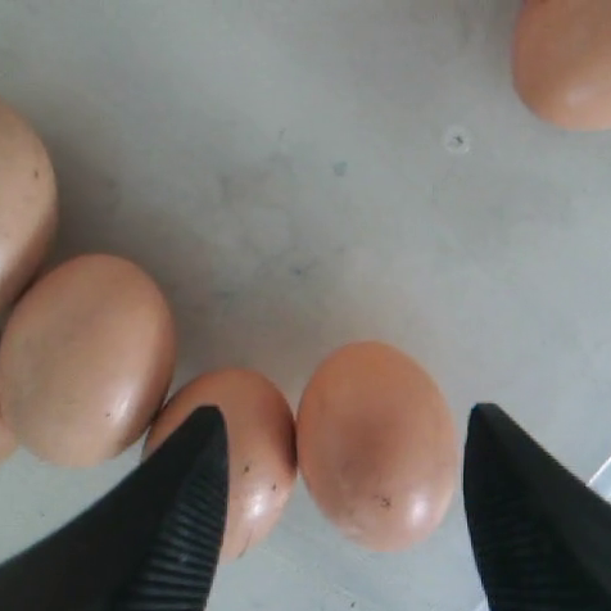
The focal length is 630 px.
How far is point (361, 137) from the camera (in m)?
0.172
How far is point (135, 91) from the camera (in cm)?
17.1
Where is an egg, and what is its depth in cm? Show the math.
Position in the image: (86, 360)
Opposite edges: (48, 459), (123, 260)
Size in pixels = √((123 - 48)² + (459 - 260)²) = 213 px
Actual size ≈ 5.3 cm
Distance = focal length · actual size / size in pixels = 630 · 5.3 / 213 = 15.7 cm
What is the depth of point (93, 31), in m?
0.166
